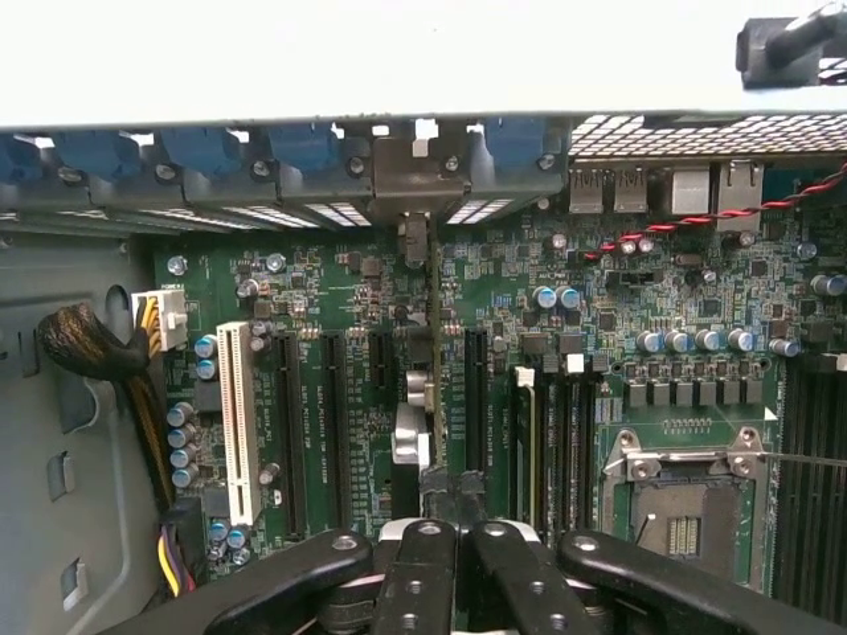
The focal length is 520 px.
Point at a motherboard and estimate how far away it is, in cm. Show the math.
Pixel: (592, 357)
Opposite edges: (166, 393), (786, 396)
Apparent size = sqrt((786 - 166)^2 + (396 - 393)^2) = 620 px
Physical size ≈ 27.6 cm
Depth = focal length * physical size / apparent size = 520 * 27.6 / 620 = 23.1 cm
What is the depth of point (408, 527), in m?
0.109
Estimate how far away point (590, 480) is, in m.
0.230
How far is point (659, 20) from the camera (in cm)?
7.0
